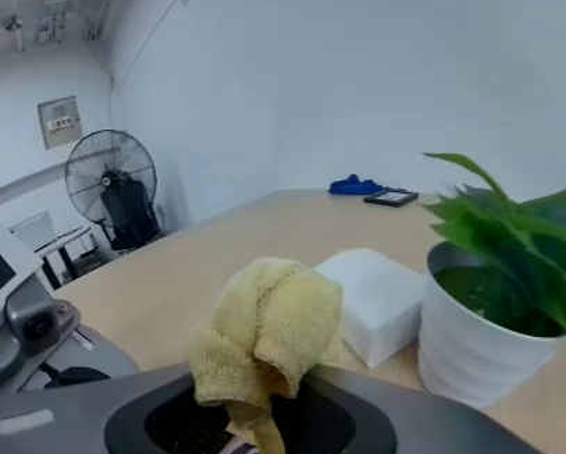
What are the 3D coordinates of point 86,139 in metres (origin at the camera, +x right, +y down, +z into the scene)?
(-1.575, -0.790, 1.270)

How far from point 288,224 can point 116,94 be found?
2739 millimetres

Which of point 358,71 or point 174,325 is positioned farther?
point 358,71

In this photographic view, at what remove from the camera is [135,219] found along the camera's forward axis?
171.4 cm

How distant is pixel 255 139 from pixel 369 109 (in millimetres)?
548

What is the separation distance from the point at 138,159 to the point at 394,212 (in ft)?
6.35

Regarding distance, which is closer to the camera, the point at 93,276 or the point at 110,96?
the point at 93,276

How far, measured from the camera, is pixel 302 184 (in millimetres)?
958

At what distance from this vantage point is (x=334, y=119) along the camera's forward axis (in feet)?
2.55

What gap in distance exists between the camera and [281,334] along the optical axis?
0.06 meters

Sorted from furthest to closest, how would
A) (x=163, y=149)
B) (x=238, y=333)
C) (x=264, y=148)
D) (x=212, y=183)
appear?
(x=163, y=149) → (x=212, y=183) → (x=264, y=148) → (x=238, y=333)

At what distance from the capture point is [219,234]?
539mm

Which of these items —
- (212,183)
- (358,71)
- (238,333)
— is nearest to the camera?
(238,333)

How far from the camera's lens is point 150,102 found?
1.45 meters

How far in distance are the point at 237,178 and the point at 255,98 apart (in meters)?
0.44

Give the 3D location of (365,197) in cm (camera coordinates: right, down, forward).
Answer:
(25.7, -9.6, 65.3)

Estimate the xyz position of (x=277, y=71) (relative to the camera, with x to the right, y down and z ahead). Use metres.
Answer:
(-0.008, -0.667, 0.820)

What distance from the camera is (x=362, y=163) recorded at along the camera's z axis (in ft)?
2.56

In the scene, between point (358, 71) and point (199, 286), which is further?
point (358, 71)

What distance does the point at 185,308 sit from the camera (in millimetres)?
259

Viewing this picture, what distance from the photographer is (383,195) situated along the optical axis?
663 mm

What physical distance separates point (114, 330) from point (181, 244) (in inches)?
12.20

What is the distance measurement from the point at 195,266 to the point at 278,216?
0.31m
